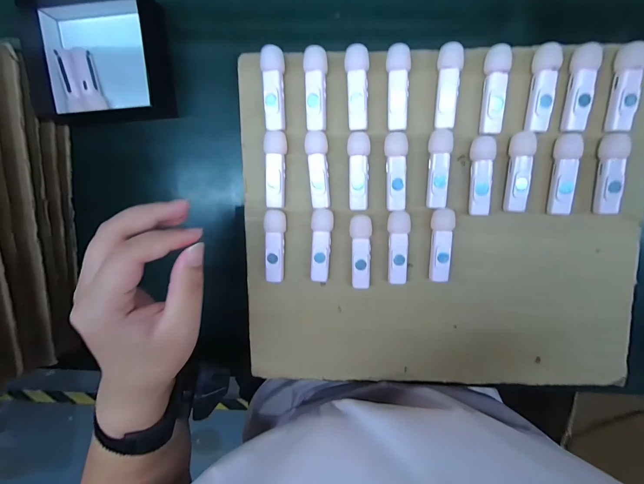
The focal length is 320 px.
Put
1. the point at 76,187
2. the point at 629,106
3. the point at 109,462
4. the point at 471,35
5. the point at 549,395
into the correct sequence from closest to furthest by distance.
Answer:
the point at 629,106
the point at 109,462
the point at 471,35
the point at 76,187
the point at 549,395

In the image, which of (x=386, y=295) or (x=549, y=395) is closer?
(x=386, y=295)

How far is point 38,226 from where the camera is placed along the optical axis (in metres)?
0.303

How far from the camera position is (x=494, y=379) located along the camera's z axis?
11.97 inches

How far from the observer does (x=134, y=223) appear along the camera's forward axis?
198 mm

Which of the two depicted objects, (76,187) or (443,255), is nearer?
(443,255)

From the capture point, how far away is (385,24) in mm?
319

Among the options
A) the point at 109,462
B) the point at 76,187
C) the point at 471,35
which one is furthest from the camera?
the point at 76,187

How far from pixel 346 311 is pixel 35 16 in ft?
1.288

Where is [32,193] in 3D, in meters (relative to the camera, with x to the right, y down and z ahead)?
(-0.268, -0.044, 0.295)

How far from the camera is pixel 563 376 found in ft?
0.977

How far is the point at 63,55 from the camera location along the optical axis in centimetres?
30.4

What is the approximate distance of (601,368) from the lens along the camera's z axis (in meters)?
0.296

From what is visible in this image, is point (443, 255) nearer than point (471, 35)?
Yes

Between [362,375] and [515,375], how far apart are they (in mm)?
144

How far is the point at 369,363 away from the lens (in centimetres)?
30.7

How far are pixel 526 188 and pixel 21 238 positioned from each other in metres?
0.444

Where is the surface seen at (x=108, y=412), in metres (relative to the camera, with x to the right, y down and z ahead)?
(-0.154, 0.123, 0.230)

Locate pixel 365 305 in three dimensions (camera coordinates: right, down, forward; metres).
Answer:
(0.041, 0.060, 0.302)

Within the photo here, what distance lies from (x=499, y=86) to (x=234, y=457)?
370mm

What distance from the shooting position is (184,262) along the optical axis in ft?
0.658

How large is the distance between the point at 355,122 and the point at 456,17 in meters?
0.163

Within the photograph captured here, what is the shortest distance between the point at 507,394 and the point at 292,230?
1.323ft
